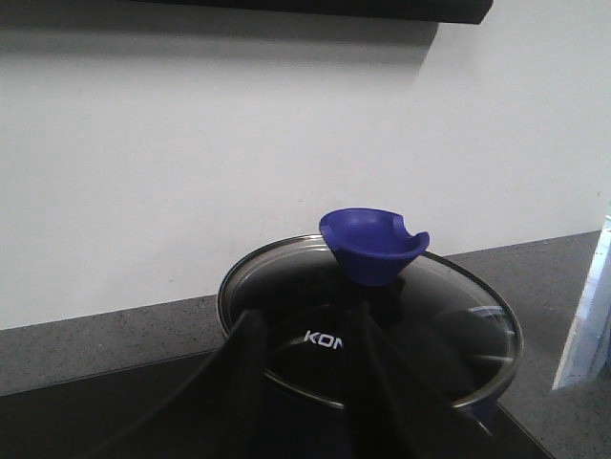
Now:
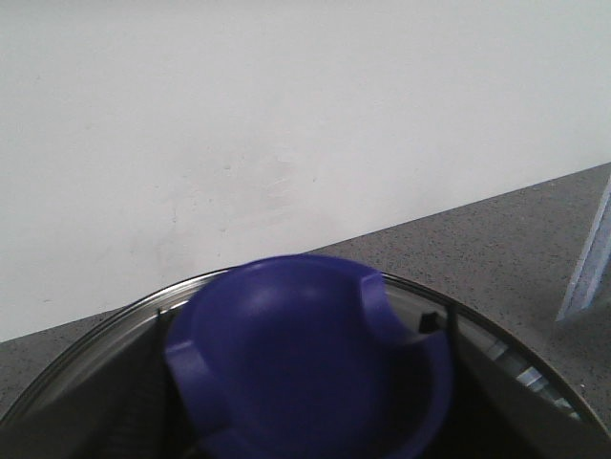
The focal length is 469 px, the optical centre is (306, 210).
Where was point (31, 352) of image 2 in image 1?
[158, 314]
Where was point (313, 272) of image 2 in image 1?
[378, 214]
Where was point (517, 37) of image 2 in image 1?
[511, 127]
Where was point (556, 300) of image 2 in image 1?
[536, 319]
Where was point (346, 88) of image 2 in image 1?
[385, 153]
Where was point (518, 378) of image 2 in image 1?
on the gripper
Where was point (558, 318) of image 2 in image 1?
[536, 330]
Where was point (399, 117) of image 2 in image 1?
[422, 176]
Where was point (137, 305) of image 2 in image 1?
[280, 243]
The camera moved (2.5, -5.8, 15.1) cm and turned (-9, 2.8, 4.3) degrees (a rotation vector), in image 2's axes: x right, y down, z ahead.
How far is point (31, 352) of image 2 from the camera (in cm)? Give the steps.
Same point in image 1: (158, 314)
Lens distortion: small
Corrected for the turn = (158, 314) rotated by (9, -2.8, -4.3) degrees = (142, 251)
Shift in x = 142 − 31 = 111 px
Pixels from centre = 142 − 306 = -164 px
Depth = (focal length × move right − pixels from centre × move ahead) / shift = (469 × 2.5 − (-164) × 15.1) / 111 = (1172.5 − (-2476.4)) / 111 = 3648.9 / 111 = 32.9 cm
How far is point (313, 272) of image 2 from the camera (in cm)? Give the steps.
Same point in image 1: (378, 214)
Lens distortion: small
Corrected for the turn = (378, 214) rotated by (9, -2.8, -4.3) degrees = (353, 135)
Shift in y = 135 − 272 = -137 px
Pixels from centre = 135 − 210 = -75 px
Depth = (focal length × move down − pixels from centre × move ahead) / shift = (469 × (-5.8) − (-75) × 15.1) / (-137) = (-2720.2 − (-1132.5)) / (-137) = -1587.7 / (-137) = 11.6 cm
